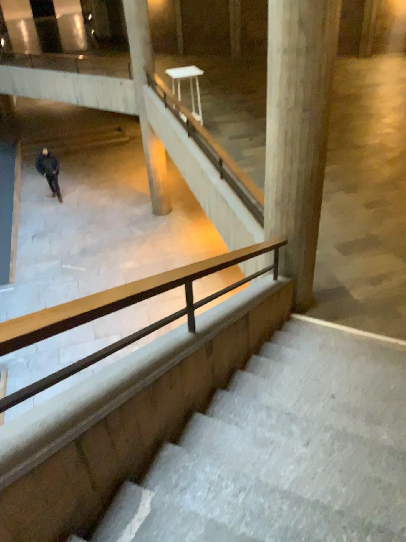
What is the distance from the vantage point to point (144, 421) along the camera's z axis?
2148mm

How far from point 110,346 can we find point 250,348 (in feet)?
5.39

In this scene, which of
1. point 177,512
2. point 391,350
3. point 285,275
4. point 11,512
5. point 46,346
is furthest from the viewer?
point 285,275

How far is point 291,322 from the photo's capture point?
4.68 m

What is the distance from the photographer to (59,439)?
1.60 m

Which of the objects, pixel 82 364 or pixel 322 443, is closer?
pixel 82 364

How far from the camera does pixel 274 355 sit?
3.74 metres

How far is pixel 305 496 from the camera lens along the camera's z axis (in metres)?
2.14

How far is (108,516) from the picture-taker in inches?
74.4

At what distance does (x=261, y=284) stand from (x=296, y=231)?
2.69 feet

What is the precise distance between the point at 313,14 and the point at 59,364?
301 centimetres

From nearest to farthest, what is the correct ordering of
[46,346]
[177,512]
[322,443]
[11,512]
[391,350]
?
1. [11,512]
2. [46,346]
3. [177,512]
4. [322,443]
5. [391,350]

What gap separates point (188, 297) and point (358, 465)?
1.23 metres

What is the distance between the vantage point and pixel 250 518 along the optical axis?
196cm

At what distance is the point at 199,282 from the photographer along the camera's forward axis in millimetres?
2762

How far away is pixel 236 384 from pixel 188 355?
76cm

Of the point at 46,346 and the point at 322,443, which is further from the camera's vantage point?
the point at 322,443

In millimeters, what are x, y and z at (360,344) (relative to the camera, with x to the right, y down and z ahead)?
(1420, 660, 4246)

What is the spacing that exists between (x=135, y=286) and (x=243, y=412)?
1.20 meters

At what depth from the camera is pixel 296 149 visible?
3.96m

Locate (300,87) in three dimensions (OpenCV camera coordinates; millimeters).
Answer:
(770, -1442, 3663)

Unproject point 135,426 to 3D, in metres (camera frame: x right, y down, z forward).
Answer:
(-0.30, 0.68, 2.07)
